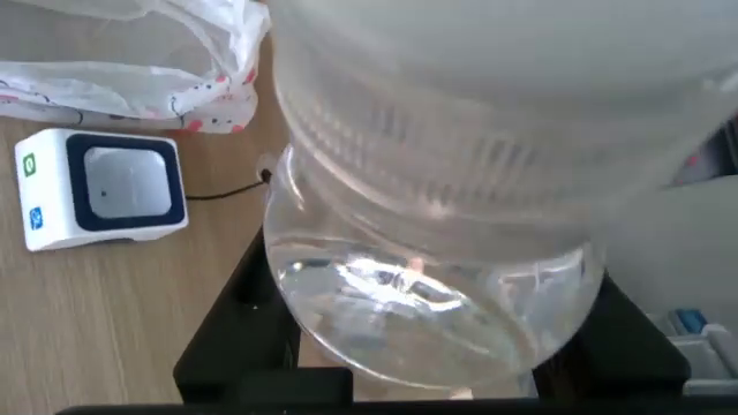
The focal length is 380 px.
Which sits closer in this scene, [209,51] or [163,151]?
[163,151]

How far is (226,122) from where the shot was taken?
48.0 cm

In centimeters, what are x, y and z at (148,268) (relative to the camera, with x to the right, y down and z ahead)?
(-23.0, 6.6, 39.4)

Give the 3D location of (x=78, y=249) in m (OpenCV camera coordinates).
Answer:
(-0.266, 0.041, 0.345)

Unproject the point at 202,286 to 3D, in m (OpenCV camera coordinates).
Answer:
(-0.193, 0.095, 0.441)

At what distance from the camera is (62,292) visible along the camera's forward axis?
328 millimetres

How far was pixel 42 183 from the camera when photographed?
11.84 inches

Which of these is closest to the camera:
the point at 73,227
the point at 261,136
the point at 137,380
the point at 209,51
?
the point at 73,227

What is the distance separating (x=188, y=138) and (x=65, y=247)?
19.4 cm

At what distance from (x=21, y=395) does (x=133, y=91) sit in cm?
27.1

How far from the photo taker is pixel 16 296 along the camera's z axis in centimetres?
30.3

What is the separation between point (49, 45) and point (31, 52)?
0.057 ft

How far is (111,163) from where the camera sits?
33.0cm

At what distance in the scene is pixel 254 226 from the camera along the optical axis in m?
0.529

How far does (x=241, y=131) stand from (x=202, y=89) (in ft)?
0.490

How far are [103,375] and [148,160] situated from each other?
199 mm

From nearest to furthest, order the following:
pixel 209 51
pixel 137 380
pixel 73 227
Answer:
pixel 73 227 < pixel 137 380 < pixel 209 51

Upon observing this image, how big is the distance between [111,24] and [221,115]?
0.143 metres

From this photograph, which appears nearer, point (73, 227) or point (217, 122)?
point (73, 227)

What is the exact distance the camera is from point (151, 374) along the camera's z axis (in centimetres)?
37.3

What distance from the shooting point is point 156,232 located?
0.358m

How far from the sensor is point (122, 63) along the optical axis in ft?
1.217

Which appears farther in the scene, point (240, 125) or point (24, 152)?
point (240, 125)
